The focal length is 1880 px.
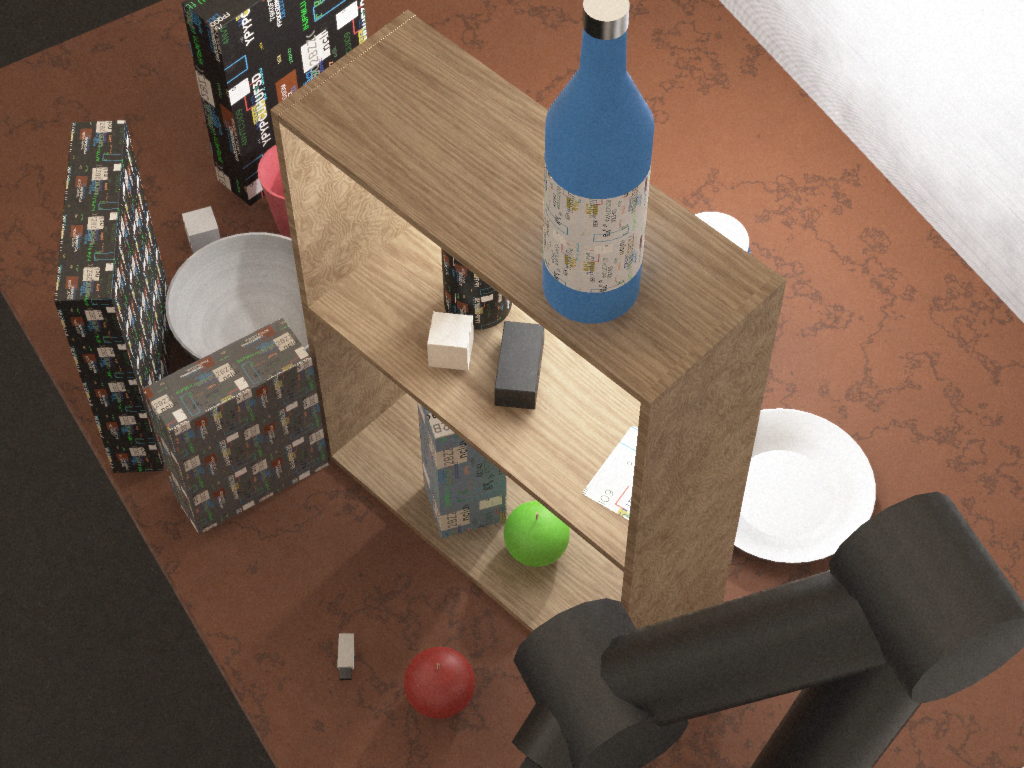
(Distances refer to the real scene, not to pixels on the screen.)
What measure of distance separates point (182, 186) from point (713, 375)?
3.159 feet

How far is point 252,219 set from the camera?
2.205 metres

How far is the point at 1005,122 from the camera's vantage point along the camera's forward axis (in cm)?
197.8

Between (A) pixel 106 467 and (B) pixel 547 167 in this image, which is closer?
(B) pixel 547 167

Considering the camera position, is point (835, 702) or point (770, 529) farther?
point (770, 529)

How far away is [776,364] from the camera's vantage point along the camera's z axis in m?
2.089

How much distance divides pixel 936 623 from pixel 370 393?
874mm

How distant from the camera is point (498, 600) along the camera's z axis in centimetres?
191.9

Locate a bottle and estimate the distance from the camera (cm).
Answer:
(597,176), 130.0 cm

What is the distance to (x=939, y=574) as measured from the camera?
1.260 metres

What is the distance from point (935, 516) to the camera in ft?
4.222

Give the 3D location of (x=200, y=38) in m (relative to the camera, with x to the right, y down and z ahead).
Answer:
(-0.333, -0.370, 2.017)

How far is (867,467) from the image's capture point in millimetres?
1988

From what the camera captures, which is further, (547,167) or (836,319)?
(836,319)

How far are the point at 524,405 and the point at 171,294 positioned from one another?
0.537 metres

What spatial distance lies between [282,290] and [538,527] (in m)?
0.450

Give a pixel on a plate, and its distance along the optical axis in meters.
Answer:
[803, 488], 1.996 meters

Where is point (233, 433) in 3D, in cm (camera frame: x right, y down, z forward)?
(-27.6, 4.9, 186.8)

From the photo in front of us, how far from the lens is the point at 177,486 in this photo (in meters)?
1.939
